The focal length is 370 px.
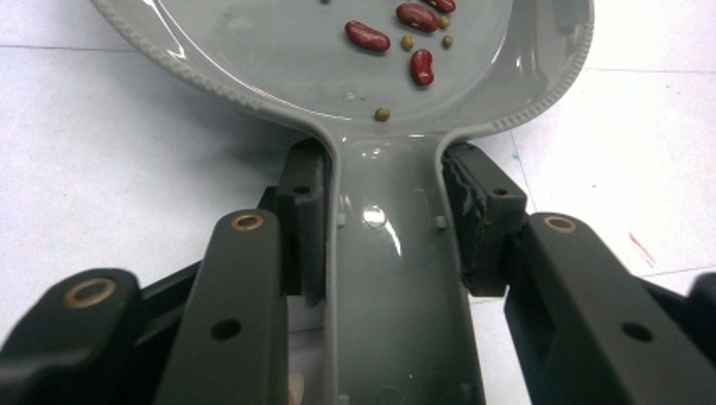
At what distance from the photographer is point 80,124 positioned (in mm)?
106

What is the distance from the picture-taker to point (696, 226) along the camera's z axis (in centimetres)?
14.5

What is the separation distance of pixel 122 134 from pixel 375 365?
9.7cm

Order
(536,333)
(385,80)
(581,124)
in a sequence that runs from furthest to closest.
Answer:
(581,124), (385,80), (536,333)

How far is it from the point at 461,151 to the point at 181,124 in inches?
3.33

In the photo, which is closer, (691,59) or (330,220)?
(330,220)

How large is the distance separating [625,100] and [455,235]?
134mm

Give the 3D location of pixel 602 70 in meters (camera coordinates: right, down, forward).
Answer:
(0.111, -0.061, 0.166)

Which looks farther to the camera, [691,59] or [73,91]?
[691,59]

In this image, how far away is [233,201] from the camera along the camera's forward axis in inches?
4.28

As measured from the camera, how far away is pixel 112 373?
49 mm

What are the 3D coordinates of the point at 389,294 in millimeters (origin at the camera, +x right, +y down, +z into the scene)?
(7, 20, 80)

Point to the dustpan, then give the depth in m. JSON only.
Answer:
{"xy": [338, 58], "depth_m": 0.126}

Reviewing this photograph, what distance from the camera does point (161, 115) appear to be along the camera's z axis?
0.371 feet

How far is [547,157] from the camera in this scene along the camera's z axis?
0.141 meters

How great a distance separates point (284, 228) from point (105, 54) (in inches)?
3.62

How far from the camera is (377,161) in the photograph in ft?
0.315

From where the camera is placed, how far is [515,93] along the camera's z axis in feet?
0.381
